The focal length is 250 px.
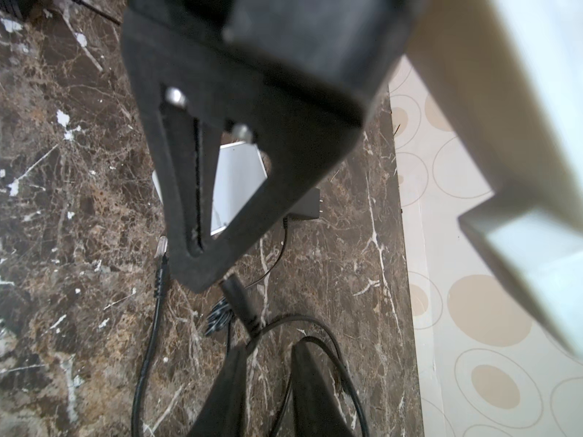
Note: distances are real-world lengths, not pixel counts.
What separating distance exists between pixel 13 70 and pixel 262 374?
314 mm

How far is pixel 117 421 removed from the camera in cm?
17.3

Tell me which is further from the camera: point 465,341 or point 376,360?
point 465,341

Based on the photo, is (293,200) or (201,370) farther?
(201,370)

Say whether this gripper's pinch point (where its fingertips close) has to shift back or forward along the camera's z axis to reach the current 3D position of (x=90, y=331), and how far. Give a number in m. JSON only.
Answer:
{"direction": "forward", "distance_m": 0.072}

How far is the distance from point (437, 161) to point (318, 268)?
32.1cm

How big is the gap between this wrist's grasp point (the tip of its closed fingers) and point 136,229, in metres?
0.159

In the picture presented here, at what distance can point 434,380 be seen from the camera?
484 mm

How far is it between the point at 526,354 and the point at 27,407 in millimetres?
577

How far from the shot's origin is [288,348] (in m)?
0.281

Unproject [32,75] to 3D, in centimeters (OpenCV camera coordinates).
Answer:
(-18.4, -9.5, 15.7)

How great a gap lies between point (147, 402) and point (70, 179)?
6.76 inches

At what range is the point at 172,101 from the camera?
0.207 feet

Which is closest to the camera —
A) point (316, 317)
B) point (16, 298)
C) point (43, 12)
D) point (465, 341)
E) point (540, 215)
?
point (540, 215)

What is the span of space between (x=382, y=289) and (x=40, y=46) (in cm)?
47.2

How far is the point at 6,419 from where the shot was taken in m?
0.136

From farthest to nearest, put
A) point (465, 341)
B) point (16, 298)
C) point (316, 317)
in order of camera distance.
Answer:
point (465, 341), point (316, 317), point (16, 298)

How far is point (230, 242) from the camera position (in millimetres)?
81

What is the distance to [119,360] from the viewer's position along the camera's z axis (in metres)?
0.176

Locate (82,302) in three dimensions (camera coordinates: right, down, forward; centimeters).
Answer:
(-15.2, 5.7, 16.5)

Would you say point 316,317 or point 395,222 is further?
point 395,222

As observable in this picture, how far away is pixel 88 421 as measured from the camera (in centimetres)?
16.1

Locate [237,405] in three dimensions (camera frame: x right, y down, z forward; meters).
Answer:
(-0.015, 0.049, 0.068)

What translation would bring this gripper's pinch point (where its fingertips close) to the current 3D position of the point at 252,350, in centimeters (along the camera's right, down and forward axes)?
(-3.1, 7.7, 15.4)

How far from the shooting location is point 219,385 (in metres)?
0.070

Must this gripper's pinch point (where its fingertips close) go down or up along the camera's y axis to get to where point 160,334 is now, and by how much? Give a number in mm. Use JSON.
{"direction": "down", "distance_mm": 41}
